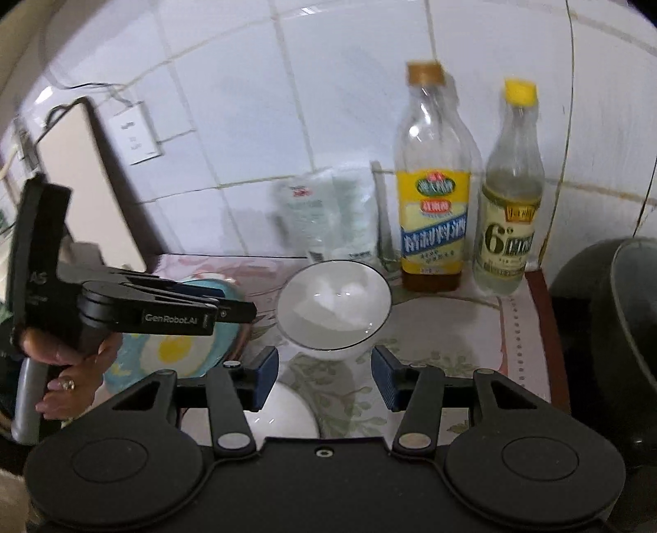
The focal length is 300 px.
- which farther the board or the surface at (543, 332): the board
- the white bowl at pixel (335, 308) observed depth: 0.358 m
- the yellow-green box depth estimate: not visible
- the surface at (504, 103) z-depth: 0.222 m
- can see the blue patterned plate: yes
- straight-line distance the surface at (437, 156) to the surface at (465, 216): 0.071 m
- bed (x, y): not in this picture
